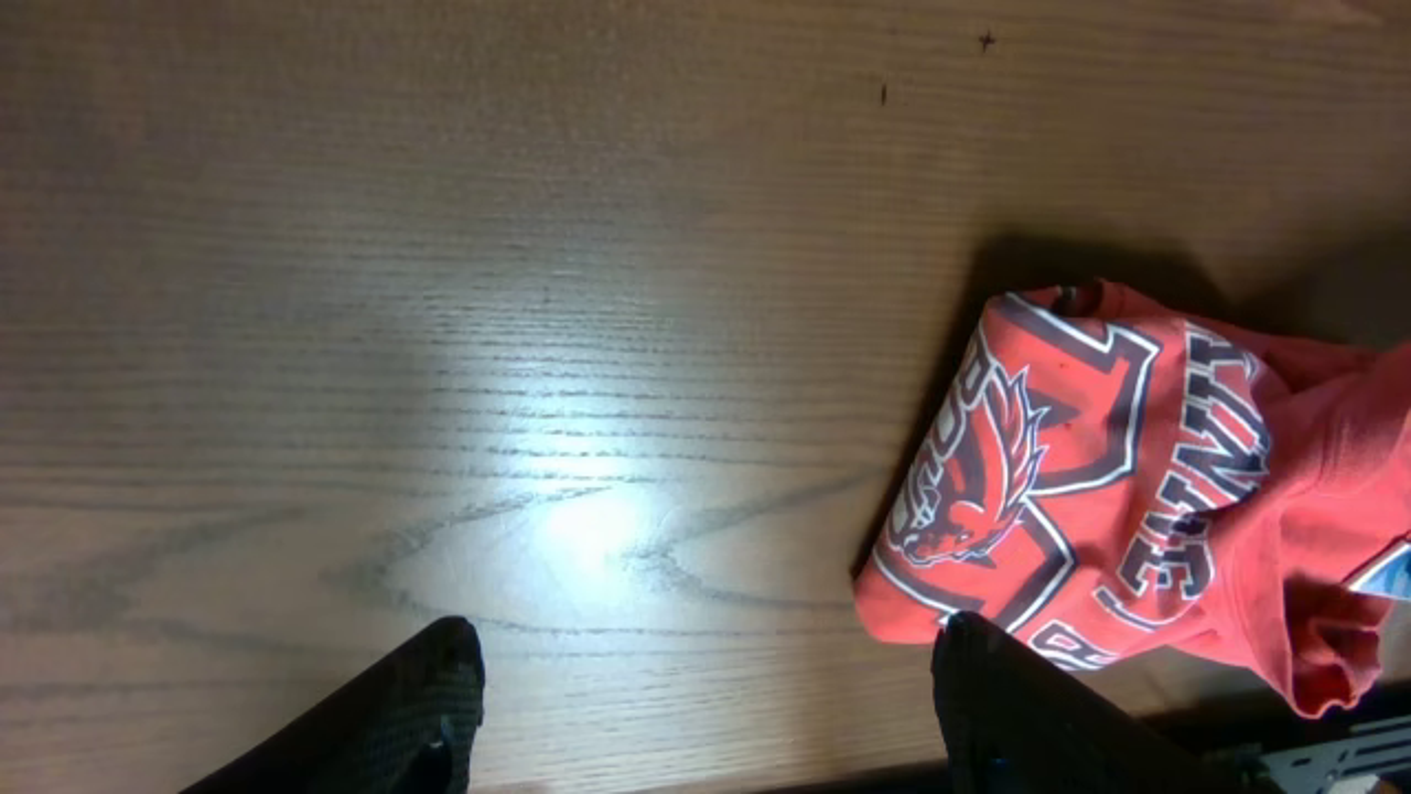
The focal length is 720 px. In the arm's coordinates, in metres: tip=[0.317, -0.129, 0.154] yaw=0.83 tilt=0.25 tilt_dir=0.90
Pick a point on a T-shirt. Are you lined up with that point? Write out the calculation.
T-shirt: pixel (1154, 499)
Where the gripper would land: (587, 294)
Gap right in the picture ~ 0.192 m
Gap up in the picture ~ -0.069 m
Picture right, in the arm's axes = (cos(yaw), sin(yaw)) = (cos(0.83), sin(0.83)) = (0.675, 0.738)
Picture up, in the arm's axes = (-sin(yaw), cos(yaw)) = (-0.738, 0.675)
Move = gap right * picture right + gap up * picture up = 0.192 * (0.675, 0.738) + (-0.069) * (-0.738, 0.675) = (0.181, 0.095) m
New position = tip + move = (0.317, -0.129) + (0.181, 0.095) = (0.498, -0.034) m
Distance to move = sqrt(0.181**2 + 0.095**2) = 0.204 m
Lined up (within 0.02 m)? 0.204 >= 0.02, so no
